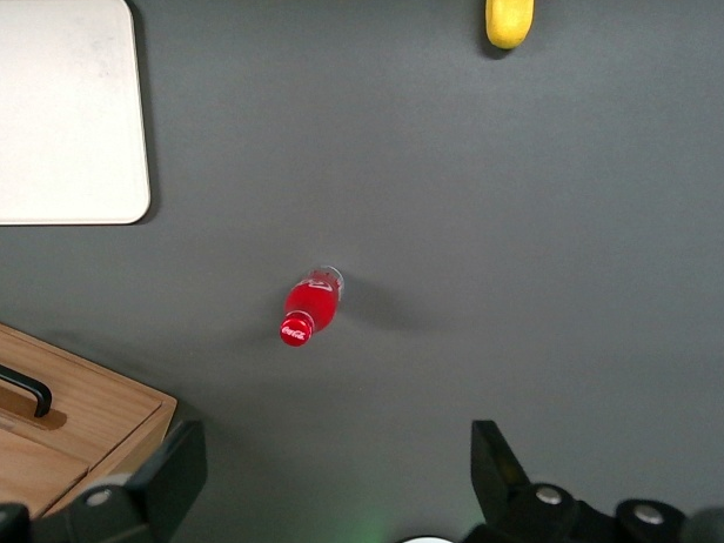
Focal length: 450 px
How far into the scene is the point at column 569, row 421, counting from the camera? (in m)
0.615 meters.

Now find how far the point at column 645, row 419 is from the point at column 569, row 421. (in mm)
104 millimeters.

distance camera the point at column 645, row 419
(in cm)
61.2 centimeters.

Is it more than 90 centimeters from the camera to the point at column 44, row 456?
Nope.

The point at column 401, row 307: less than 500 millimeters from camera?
Nope.

